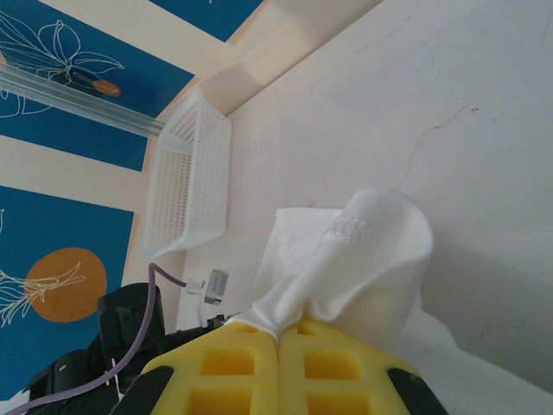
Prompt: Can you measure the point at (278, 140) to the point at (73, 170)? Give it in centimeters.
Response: Around 50.4 cm, point to point.

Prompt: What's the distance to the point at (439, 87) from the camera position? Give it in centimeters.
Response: 38.1 cm, roughly.

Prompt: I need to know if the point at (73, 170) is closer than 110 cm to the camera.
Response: Yes

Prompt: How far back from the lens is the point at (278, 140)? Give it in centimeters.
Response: It's 62.5 cm away.

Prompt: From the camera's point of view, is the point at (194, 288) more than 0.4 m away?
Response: Yes

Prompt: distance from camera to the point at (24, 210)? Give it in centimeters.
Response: That's 71.5 cm.

